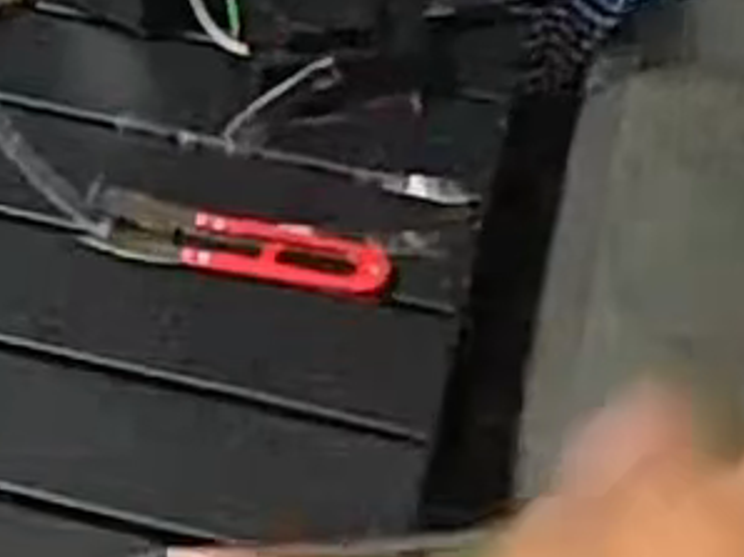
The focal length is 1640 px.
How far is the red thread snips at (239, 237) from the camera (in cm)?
63.7
